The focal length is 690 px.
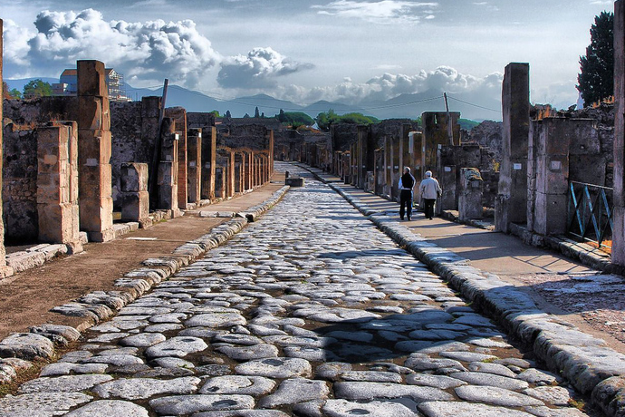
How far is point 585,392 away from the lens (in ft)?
13.6

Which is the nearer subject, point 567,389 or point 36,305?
point 567,389

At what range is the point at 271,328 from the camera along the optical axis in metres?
5.76

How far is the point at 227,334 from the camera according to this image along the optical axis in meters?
5.55

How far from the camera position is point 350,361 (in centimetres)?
482

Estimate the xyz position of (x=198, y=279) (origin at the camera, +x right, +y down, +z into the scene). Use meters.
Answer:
(-1.39, 0.87, 8.38)

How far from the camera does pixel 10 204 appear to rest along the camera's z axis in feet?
33.3

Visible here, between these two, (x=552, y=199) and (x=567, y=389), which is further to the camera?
(x=552, y=199)

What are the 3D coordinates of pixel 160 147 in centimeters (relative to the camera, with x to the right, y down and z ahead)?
(-424, -171, 1918)

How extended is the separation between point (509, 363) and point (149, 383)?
2486 millimetres

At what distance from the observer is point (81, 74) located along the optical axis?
12.1 metres

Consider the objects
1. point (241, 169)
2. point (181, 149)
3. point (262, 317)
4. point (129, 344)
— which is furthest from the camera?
point (241, 169)

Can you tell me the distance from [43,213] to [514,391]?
25.7ft

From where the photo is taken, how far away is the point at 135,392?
4.05 meters

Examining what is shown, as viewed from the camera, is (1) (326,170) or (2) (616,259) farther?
(1) (326,170)

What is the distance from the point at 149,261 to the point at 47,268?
1.27 meters

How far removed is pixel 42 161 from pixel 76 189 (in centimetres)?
76

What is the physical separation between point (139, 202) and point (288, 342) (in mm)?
9537

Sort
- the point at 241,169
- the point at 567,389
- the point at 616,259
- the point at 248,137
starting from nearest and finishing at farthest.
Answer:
the point at 567,389 → the point at 616,259 → the point at 241,169 → the point at 248,137

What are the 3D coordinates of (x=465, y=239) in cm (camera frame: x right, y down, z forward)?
(281, 58, 1269)

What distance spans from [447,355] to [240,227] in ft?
35.8

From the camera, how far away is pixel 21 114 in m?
18.9

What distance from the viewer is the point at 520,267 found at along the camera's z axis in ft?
29.9
